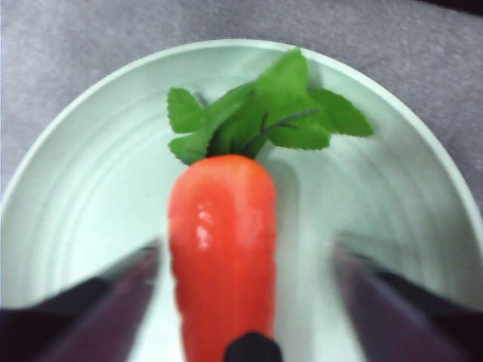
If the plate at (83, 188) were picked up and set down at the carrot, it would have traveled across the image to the right.
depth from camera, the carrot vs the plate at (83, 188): closer
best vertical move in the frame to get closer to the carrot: up
